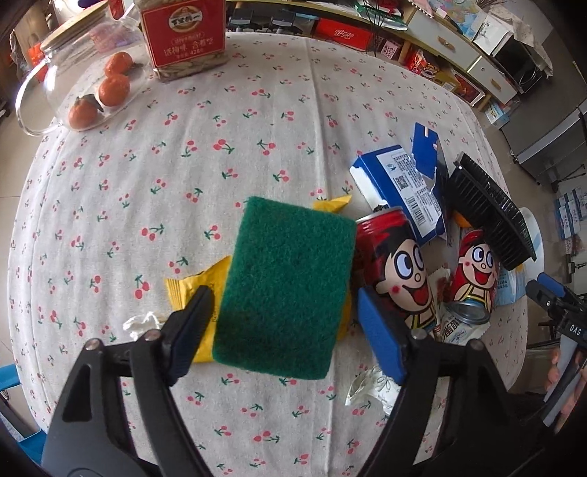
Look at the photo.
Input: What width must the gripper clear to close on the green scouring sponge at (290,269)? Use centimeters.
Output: 5.7
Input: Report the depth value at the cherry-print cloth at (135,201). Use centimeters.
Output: 15.1
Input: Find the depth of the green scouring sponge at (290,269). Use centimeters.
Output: 10.5
